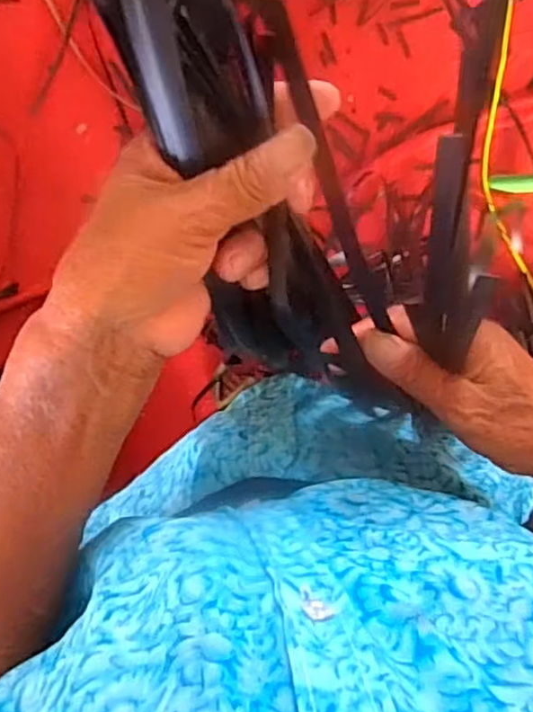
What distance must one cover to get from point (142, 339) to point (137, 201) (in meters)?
0.05

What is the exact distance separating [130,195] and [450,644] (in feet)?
0.63

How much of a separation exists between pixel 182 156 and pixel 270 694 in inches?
7.12

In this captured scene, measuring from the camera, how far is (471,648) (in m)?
0.22

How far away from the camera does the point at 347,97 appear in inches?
45.54

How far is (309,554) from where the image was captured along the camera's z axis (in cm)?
25.7

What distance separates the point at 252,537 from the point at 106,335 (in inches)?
3.67

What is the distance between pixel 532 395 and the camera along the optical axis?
0.29 metres

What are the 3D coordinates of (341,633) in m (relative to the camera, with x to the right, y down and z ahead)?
(0.025, 0.088, 0.215)

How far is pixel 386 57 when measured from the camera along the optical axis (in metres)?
1.14

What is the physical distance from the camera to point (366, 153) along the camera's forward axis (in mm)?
1176

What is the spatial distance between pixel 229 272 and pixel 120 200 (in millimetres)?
48

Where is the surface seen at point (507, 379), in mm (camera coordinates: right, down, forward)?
(108, 11, 290)

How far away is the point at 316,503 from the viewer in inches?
12.25

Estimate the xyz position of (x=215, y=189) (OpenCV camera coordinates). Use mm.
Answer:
(-17, -60, 246)

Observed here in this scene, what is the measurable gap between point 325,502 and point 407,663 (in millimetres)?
106

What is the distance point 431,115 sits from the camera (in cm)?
112.7

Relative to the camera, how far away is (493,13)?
1092 millimetres
